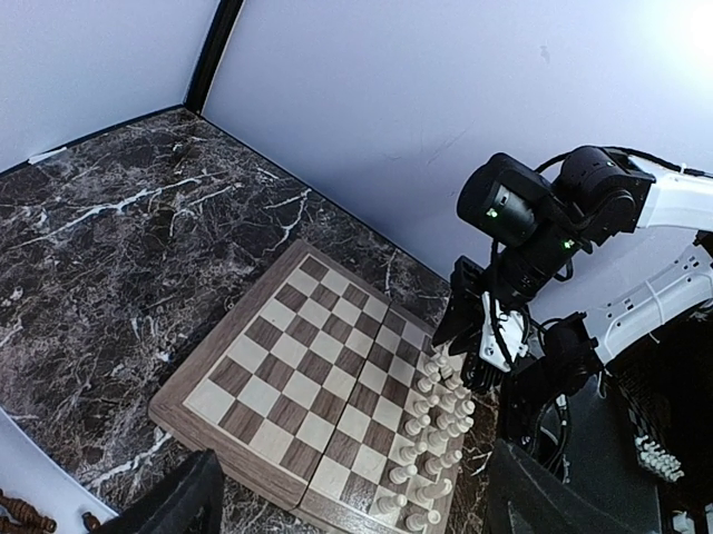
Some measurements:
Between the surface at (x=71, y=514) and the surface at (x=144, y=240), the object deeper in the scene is the surface at (x=144, y=240).
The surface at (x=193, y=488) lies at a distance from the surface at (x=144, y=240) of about 38.4 cm.
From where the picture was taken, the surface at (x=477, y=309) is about 36.9 cm away.
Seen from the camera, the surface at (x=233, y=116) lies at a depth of 68.6 cm.
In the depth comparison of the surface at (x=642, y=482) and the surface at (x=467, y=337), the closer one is the surface at (x=467, y=337).
